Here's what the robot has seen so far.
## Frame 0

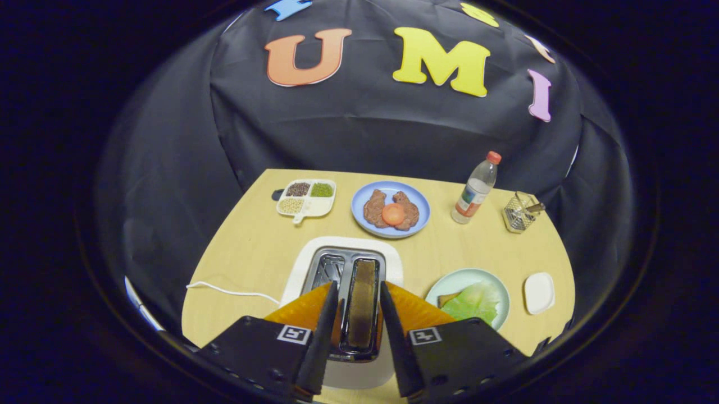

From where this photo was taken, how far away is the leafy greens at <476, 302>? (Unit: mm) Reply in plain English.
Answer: It's roughly 243 mm from the lens.
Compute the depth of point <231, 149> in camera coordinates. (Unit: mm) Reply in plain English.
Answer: Close to 580 mm.
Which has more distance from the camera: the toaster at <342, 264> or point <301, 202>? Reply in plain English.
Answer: Point <301, 202>, I'd say.
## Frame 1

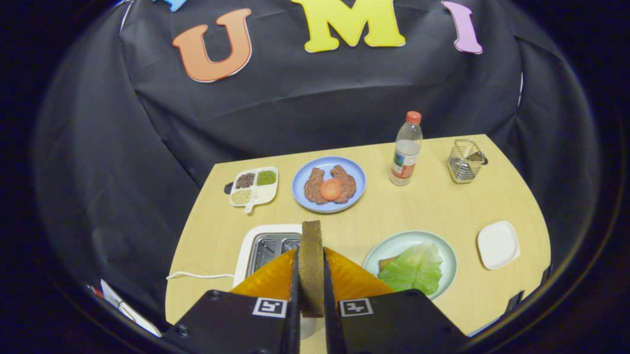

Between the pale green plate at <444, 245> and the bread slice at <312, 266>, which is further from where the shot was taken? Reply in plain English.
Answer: The pale green plate is deeper.
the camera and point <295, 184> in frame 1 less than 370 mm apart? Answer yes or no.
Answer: no
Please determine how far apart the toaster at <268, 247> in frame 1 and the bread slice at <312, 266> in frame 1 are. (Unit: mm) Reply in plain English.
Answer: Roughly 192 mm.
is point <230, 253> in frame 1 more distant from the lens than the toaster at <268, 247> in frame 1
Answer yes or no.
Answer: yes
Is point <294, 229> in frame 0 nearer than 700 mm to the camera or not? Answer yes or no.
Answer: yes
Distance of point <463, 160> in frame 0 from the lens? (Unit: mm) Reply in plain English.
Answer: Around 657 mm.
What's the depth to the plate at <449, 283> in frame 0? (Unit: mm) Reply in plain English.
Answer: It's roughly 305 mm from the lens.
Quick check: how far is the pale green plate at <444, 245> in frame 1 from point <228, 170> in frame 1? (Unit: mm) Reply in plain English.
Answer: Roughly 728 mm.
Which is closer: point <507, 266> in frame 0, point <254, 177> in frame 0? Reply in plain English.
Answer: Point <507, 266> in frame 0 is nearer the lens.
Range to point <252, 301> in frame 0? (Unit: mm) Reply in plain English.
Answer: Maybe 258 mm.
